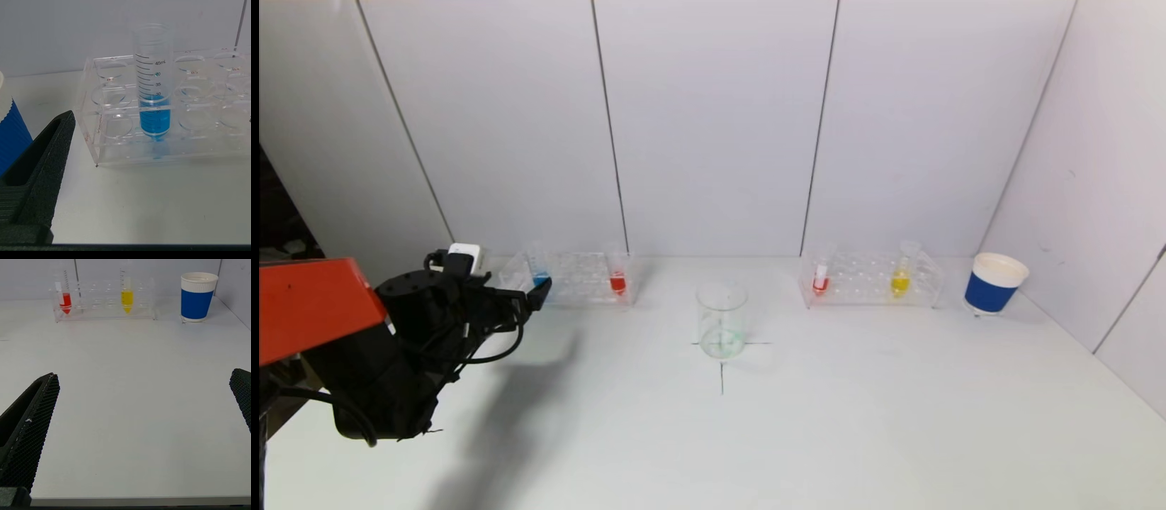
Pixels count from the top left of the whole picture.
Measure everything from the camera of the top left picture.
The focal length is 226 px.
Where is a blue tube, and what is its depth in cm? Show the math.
Position in the image: (153, 87)
Edges: (136, 82), (172, 79)
Apparent span = sqrt((172 - 136)^2 + (82 - 79)^2) = 36 px
Physical span: about 2.7 cm
Distance from the camera = focal length * physical span / apparent span = 226 * 2.7 / 36 = 17.0 cm
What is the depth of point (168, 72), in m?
0.165
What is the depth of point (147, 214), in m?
0.203
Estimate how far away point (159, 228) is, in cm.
19.3
